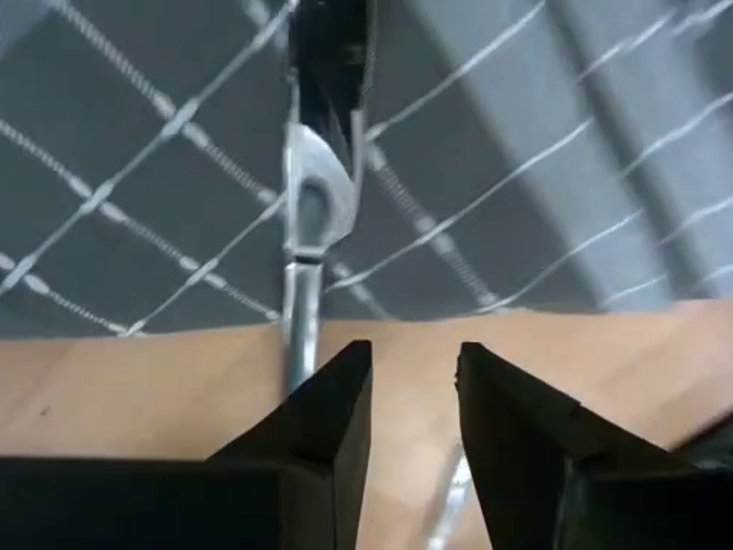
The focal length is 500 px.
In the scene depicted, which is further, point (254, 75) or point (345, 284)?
point (345, 284)

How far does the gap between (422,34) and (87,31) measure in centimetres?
7.0

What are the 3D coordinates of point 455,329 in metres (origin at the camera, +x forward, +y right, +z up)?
(0.190, 0.034, -0.021)

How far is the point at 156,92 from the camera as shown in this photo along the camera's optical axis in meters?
0.108

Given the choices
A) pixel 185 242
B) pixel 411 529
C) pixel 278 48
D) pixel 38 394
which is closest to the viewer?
pixel 278 48

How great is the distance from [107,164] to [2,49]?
2.9 centimetres

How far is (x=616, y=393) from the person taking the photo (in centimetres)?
23.5

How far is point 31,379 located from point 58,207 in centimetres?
7.7

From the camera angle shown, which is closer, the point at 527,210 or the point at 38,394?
the point at 527,210

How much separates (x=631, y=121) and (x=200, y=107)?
111 mm

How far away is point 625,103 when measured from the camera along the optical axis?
0.427ft

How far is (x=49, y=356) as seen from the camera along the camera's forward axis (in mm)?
157

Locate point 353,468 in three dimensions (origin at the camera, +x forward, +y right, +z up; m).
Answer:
(0.077, -0.002, -0.030)

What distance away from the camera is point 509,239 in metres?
0.145

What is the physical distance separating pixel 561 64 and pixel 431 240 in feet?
0.176

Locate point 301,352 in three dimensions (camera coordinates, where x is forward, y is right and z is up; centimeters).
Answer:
(16.2, -2.1, -2.5)

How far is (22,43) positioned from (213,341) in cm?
9.8

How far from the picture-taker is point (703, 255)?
0.557 ft

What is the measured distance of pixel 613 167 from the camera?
140 mm

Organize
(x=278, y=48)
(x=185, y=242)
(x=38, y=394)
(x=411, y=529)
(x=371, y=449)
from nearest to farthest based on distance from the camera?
(x=278, y=48), (x=185, y=242), (x=38, y=394), (x=371, y=449), (x=411, y=529)

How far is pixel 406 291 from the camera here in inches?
5.88

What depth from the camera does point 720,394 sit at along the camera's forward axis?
0.840 feet
